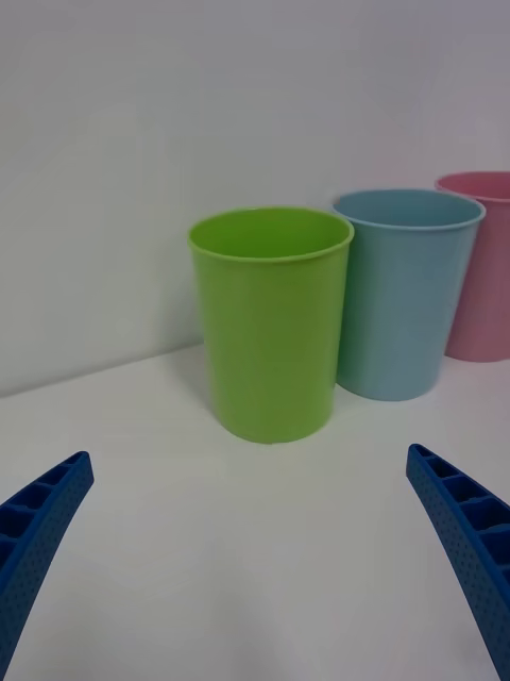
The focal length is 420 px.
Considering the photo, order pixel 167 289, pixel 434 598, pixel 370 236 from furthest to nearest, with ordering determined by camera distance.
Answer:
pixel 167 289, pixel 370 236, pixel 434 598

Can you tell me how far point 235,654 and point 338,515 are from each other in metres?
0.143

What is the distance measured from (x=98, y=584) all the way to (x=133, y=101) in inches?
19.24

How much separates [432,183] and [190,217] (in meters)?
0.409

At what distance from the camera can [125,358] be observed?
612 millimetres

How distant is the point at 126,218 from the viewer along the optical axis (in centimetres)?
52.4

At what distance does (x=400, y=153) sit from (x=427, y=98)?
8.1 centimetres

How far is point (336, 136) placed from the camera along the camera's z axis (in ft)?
1.888

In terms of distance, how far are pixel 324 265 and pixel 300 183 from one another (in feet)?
0.895

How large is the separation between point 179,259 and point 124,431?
0.238 m

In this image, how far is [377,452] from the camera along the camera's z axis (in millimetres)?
448

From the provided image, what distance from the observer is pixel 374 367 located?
49.4 centimetres

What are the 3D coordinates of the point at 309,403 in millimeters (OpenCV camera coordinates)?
(61, 66, 450)

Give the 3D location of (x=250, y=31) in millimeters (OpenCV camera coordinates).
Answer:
(-4, -360, 478)

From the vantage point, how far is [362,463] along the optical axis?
0.438 m

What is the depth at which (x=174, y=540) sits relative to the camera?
37.5cm

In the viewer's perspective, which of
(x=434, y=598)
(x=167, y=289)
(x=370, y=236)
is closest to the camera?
(x=434, y=598)

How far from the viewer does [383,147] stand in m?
0.611

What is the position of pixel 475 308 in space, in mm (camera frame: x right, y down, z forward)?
(288, -45, 539)

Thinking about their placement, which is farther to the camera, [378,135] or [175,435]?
[378,135]

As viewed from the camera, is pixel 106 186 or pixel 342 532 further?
pixel 106 186

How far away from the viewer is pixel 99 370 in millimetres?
604

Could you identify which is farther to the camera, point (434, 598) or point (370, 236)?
point (370, 236)
